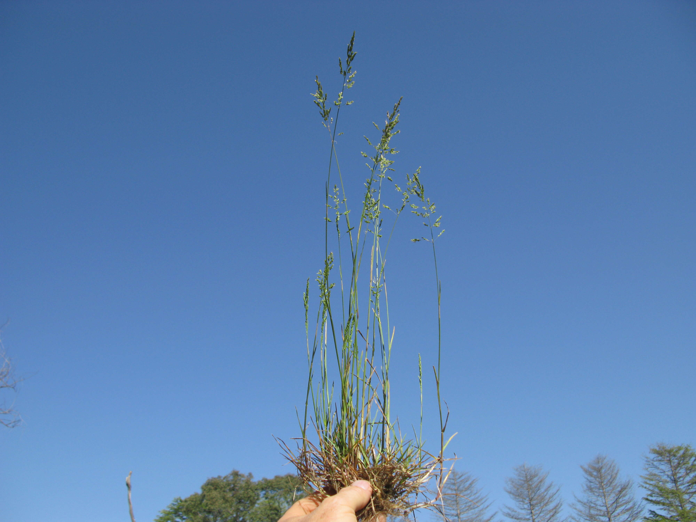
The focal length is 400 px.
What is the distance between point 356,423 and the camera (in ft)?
4.19

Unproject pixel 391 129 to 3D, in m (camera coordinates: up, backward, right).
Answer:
(0.46, -1.41, 0.15)

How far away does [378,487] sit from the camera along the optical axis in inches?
47.9

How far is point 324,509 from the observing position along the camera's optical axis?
1.07 m

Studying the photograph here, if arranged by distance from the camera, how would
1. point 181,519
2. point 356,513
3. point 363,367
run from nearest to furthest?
point 356,513 → point 363,367 → point 181,519

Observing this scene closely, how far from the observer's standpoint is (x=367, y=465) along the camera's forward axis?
48.9 inches

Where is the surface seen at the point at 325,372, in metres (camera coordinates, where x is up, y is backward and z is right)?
(-0.40, -1.45, -0.08)

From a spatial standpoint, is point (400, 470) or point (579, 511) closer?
point (400, 470)

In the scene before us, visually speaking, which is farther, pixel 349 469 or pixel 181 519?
pixel 181 519

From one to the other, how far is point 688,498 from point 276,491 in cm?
2000

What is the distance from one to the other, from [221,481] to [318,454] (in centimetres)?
2482

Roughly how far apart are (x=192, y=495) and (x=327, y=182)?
25820 mm

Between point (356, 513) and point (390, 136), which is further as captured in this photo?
point (390, 136)

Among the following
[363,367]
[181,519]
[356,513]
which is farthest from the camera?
[181,519]

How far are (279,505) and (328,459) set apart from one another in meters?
24.6

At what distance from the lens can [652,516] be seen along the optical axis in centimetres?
1919

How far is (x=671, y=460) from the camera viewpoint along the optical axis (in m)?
19.5

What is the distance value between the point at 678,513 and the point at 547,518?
6.61m

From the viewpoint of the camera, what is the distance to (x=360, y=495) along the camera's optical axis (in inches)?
45.1

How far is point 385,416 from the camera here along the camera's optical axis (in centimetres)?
135

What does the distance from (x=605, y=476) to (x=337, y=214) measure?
28.2 metres

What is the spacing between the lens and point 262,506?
22016 mm

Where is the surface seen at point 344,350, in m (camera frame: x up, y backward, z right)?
(-0.31, -1.40, -0.01)
